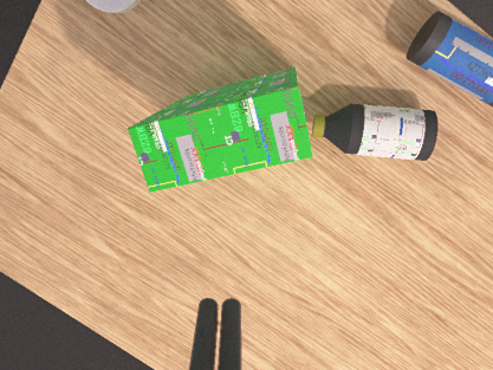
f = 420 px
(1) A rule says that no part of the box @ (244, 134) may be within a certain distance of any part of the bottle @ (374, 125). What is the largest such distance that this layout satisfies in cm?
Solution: 1 cm
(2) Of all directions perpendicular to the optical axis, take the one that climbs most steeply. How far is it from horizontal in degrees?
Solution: 20°
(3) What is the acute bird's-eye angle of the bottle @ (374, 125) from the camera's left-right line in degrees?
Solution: 4°
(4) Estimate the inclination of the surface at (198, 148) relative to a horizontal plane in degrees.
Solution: 0°
